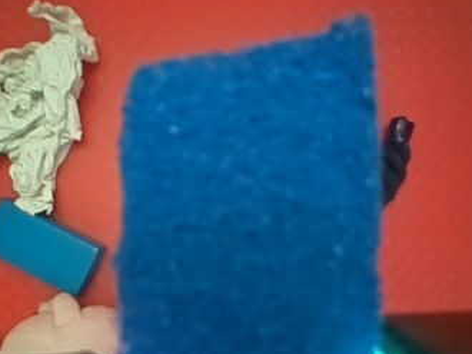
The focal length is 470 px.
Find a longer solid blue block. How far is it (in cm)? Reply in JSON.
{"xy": [60, 257], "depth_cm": 23.8}
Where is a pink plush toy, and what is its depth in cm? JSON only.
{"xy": [65, 327], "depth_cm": 22.1}
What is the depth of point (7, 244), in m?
0.238
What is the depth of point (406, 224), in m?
0.251
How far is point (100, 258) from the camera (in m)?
0.243
